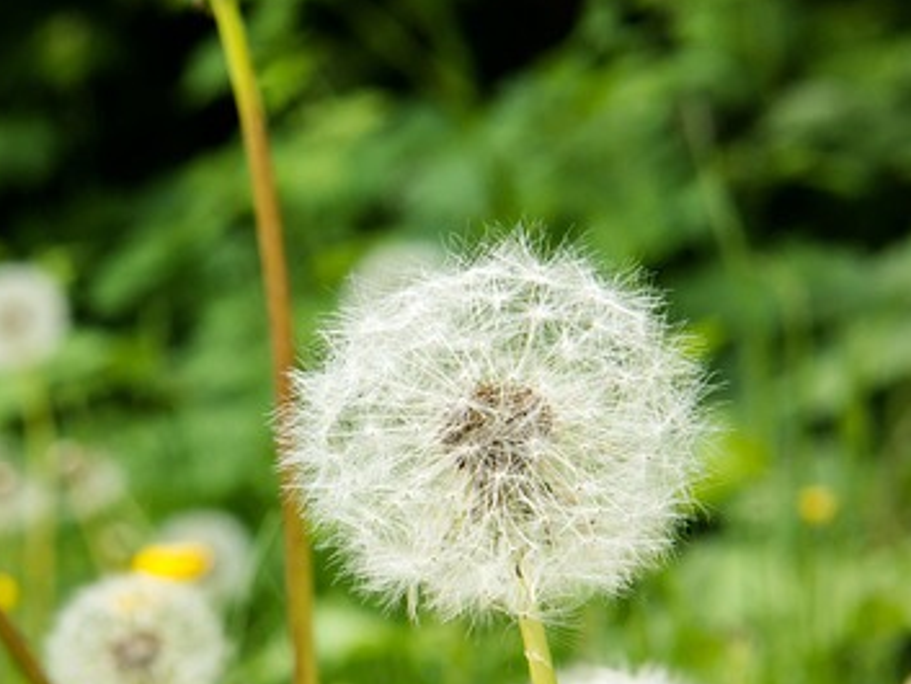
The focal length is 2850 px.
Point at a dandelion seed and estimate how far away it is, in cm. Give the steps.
Pixel: (496, 434)
Opposite edges: (290, 471), (698, 398)
Apparent size = sqrt((698 - 290)**2 + (471 - 398)**2) = 414 px
Physical size ~ 5.4 cm
Distance from the camera = focal length * physical size / apparent size = 2850 * 5.4 / 414 = 37.2 cm
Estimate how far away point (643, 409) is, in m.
0.37
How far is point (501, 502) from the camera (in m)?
0.36
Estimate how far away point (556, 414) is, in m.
0.37
